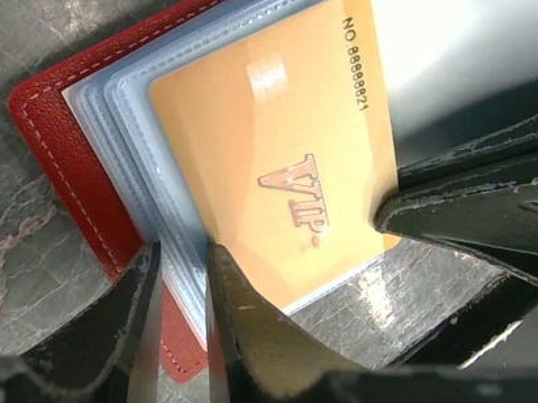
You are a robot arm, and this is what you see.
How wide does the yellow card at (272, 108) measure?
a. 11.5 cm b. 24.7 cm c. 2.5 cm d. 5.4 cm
d
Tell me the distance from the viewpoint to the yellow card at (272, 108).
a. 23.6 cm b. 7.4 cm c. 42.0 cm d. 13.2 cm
d
